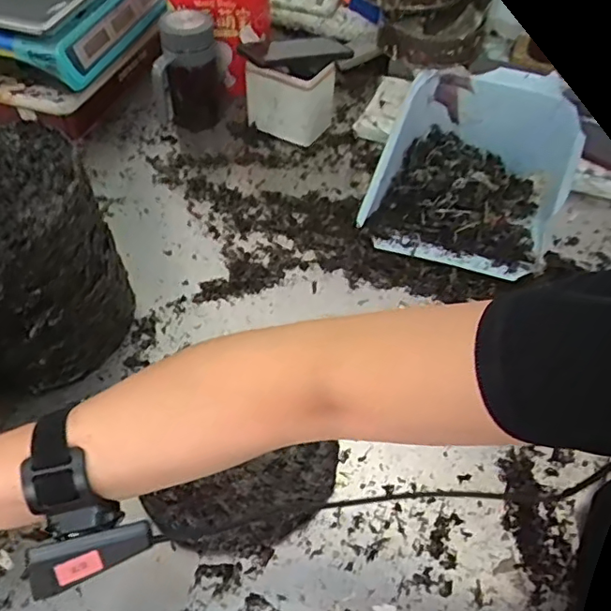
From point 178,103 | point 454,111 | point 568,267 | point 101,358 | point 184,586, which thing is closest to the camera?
point 184,586

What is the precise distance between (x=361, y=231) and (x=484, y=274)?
6.68 inches

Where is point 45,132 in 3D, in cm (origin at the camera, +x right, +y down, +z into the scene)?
(-24.6, -16.4, 54.4)

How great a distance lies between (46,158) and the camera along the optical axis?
529mm

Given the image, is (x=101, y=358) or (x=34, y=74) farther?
(x=34, y=74)

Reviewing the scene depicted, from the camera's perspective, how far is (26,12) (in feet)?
3.46

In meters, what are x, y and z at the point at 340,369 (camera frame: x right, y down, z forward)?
(0.018, 0.033, 0.296)

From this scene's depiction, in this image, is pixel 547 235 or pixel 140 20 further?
pixel 140 20

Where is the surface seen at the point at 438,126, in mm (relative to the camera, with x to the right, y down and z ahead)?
(185, -249, 800)

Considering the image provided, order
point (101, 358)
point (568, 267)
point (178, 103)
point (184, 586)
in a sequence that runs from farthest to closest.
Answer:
1. point (178, 103)
2. point (568, 267)
3. point (101, 358)
4. point (184, 586)

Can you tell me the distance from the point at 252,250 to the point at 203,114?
0.28 meters

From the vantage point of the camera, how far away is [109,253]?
58.9 centimetres

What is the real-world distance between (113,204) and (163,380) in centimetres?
54.0

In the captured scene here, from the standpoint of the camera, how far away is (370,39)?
0.91 meters

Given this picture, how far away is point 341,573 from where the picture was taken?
0.51 meters

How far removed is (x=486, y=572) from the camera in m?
0.51

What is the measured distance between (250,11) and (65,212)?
21.02 inches

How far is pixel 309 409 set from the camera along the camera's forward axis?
0.31 metres

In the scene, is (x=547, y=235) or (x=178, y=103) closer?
(x=547, y=235)

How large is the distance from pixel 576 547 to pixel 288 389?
37.3cm

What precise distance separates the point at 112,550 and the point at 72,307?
0.28 meters

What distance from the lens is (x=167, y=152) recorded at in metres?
0.86

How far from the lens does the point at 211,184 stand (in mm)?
816
